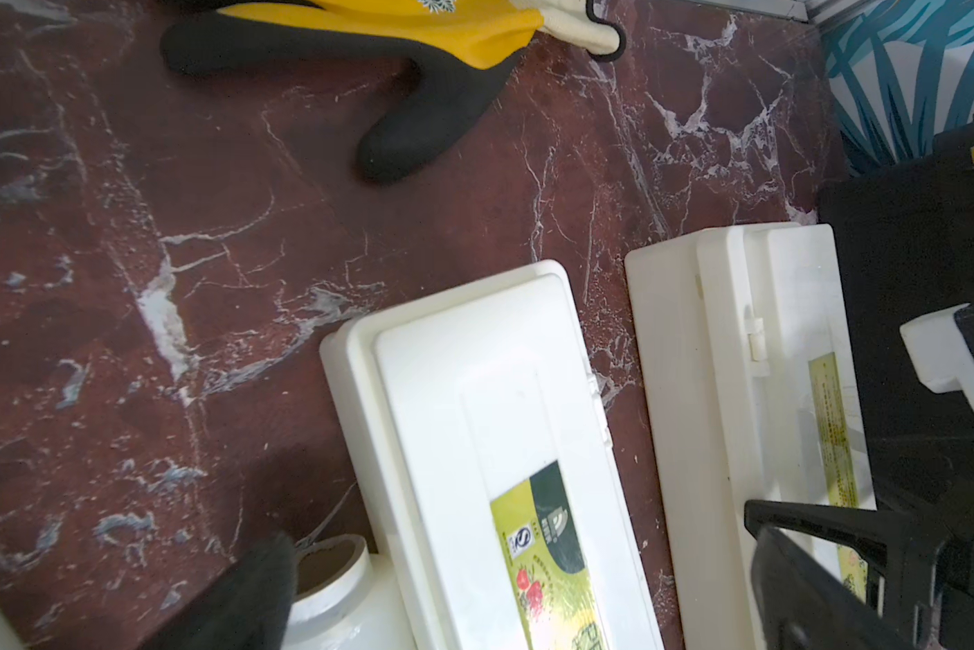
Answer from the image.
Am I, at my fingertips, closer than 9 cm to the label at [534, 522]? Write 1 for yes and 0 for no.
1
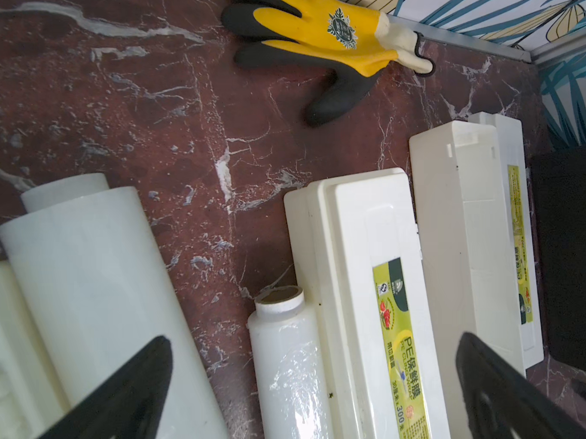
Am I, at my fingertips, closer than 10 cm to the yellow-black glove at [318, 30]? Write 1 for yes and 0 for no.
0
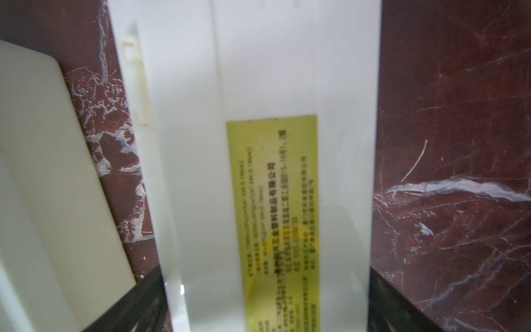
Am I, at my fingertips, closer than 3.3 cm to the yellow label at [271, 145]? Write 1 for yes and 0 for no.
0
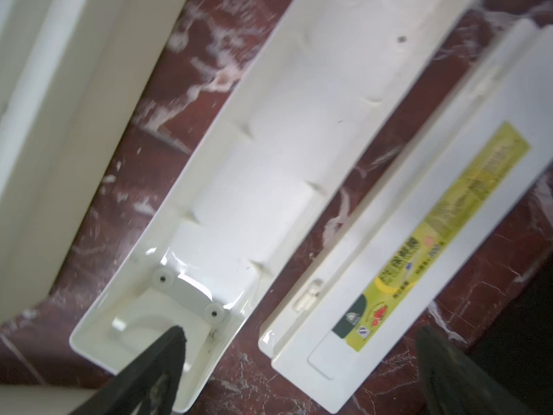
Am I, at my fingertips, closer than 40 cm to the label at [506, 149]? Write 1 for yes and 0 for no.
1
